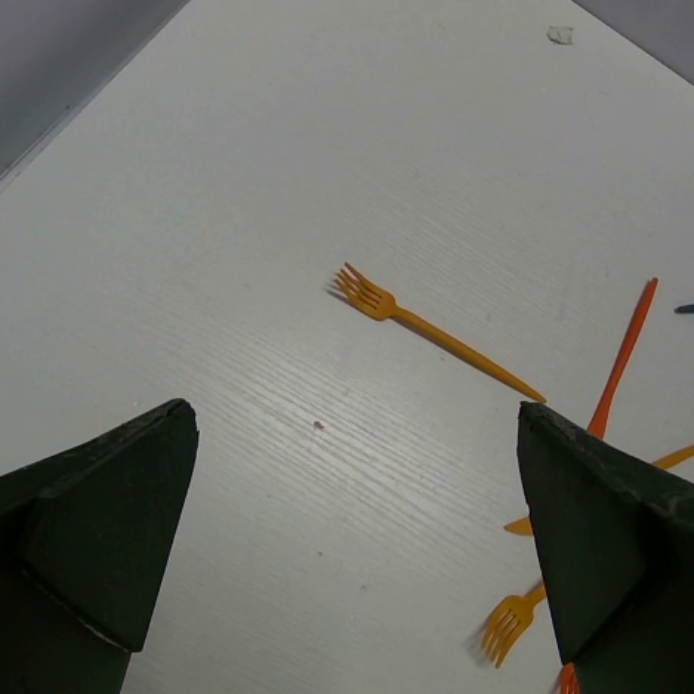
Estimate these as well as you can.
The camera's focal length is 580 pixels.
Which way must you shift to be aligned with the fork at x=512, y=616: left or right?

right

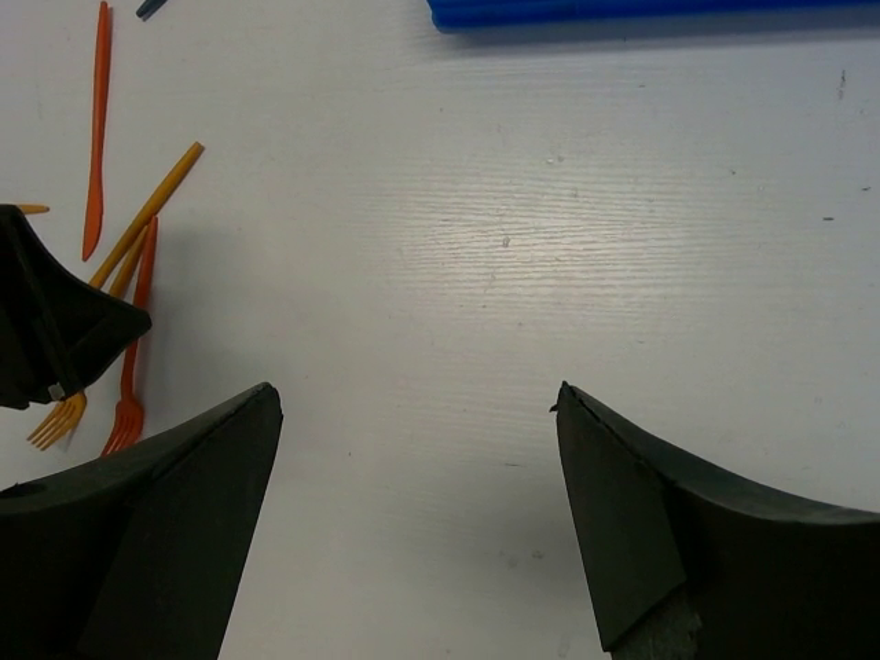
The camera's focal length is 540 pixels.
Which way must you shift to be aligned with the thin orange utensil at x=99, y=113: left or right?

left

